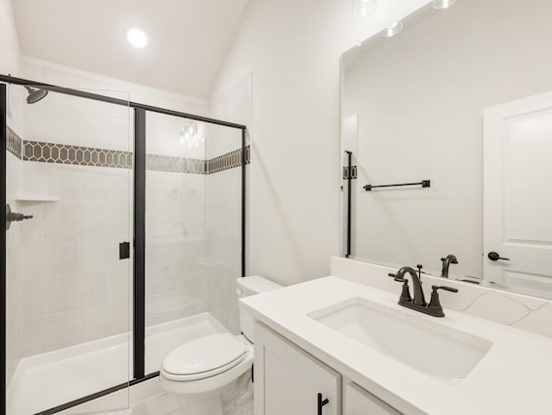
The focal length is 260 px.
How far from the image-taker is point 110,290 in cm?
189

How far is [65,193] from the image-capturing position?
1.75 metres

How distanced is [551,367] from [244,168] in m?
1.86

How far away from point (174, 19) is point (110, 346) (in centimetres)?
255

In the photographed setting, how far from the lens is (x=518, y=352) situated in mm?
630

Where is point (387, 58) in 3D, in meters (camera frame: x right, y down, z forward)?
(0.48, -0.65, 1.12)

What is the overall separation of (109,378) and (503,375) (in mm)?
2032

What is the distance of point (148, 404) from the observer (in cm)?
156

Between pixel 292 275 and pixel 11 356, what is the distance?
62.7 inches

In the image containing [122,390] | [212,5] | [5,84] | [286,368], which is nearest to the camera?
[286,368]

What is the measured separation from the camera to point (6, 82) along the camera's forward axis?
1.29m

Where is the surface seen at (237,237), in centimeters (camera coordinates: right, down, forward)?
(-32, 24, 208)

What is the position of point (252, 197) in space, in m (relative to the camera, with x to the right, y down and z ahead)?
(-0.18, -0.07, 1.99)

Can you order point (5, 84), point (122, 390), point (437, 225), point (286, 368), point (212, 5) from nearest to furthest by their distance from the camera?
point (286, 368)
point (437, 225)
point (5, 84)
point (122, 390)
point (212, 5)

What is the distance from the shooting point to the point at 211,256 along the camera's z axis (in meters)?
2.19

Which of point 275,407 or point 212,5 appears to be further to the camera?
point 212,5

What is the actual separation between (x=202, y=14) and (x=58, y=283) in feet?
7.46

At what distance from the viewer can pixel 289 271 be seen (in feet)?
5.30

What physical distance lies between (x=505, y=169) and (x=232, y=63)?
6.97ft

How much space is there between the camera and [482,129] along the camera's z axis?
857mm

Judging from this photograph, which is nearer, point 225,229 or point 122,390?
point 122,390

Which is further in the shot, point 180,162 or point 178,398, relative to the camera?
point 180,162

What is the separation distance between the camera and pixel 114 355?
1.88 m
